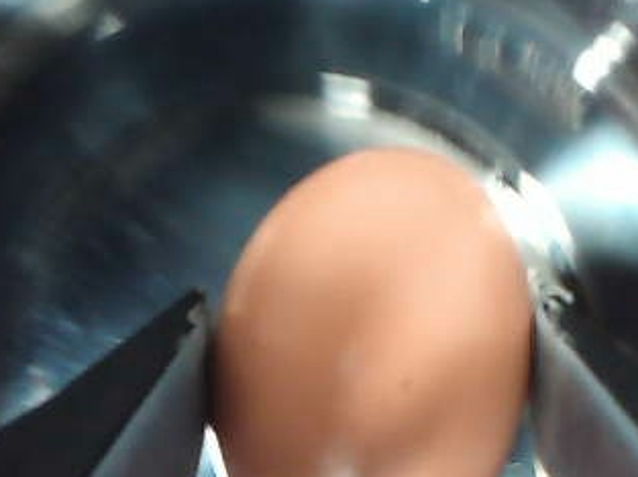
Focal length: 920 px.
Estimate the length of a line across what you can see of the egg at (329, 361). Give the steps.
Real span ≈ 4.0 cm
Edge pixels: (213, 361), (528, 361)
Span in pixels = 528 - 213 = 315 px
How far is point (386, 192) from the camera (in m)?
0.117
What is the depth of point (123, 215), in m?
0.199
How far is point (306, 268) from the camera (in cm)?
11.1
